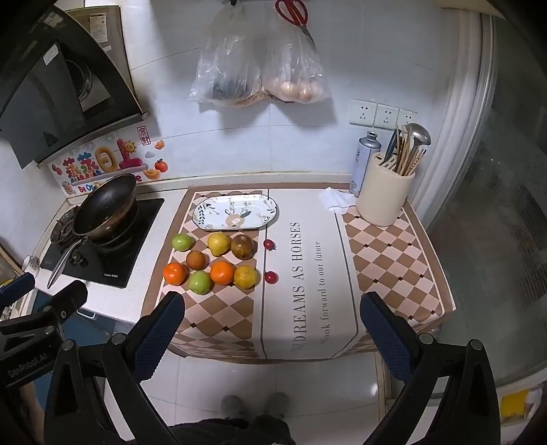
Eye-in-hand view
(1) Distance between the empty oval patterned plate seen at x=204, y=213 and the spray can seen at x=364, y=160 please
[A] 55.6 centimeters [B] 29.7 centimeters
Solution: [A] 55.6 centimeters
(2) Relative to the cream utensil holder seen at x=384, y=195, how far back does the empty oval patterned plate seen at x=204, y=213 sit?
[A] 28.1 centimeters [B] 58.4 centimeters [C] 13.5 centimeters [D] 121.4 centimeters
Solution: [C] 13.5 centimeters
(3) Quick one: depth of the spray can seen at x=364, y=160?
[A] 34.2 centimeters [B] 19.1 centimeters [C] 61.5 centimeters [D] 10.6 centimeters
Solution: [C] 61.5 centimeters
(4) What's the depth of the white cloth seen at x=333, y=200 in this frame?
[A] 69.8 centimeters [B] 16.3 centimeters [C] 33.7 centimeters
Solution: [A] 69.8 centimeters
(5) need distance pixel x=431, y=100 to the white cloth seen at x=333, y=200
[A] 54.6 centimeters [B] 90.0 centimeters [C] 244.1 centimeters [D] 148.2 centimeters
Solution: [A] 54.6 centimeters
